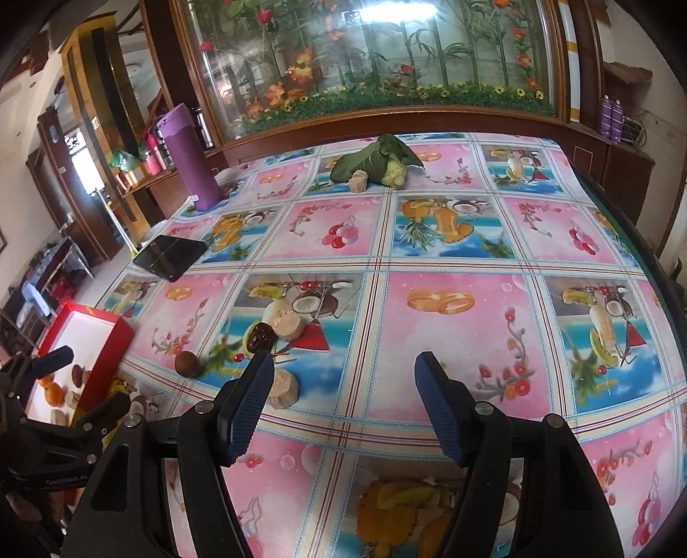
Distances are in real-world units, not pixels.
| distance point (202, 275) to point (424, 126) | 1076 mm |
| point (174, 273) depth (from camera) | 305 mm |
| point (202, 275) observed depth | 297 mm |
| depth reading for point (443, 262) | 227 mm |
| point (212, 404) depth value | 75 mm |
| point (445, 322) vs point (424, 126) farther | point (424, 126) |
